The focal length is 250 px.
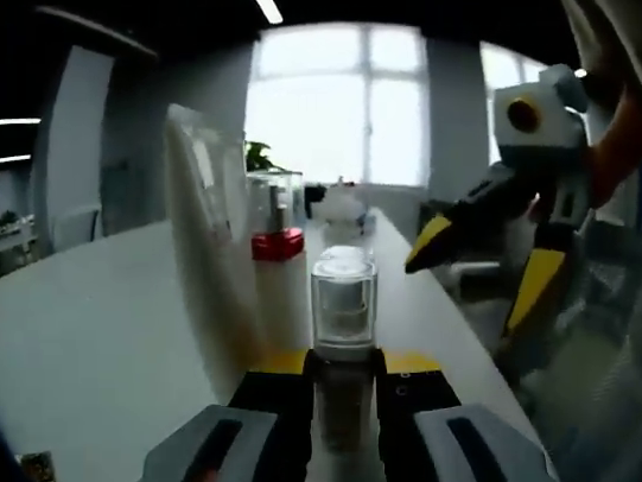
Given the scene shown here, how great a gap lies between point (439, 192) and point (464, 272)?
4.453 feet

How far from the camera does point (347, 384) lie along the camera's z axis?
0.099m

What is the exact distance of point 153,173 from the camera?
2.347 meters

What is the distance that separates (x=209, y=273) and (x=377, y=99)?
2.455 m

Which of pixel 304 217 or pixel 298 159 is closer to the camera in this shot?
pixel 304 217

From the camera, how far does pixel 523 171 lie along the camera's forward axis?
0.471ft

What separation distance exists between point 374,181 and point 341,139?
19.65 inches

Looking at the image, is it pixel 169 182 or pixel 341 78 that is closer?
pixel 169 182

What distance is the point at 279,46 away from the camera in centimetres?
200.7

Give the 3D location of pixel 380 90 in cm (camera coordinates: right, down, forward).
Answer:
(54.2, -142.5, 202.8)

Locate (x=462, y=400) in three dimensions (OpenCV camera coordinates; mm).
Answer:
(111, 129, 148)

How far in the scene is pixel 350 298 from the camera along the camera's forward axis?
0.319ft

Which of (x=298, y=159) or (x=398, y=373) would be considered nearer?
(x=398, y=373)

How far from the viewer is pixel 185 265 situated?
0.248 ft

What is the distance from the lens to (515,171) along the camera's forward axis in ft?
0.490

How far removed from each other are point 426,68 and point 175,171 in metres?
2.658

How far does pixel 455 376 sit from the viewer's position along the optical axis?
0.179 metres
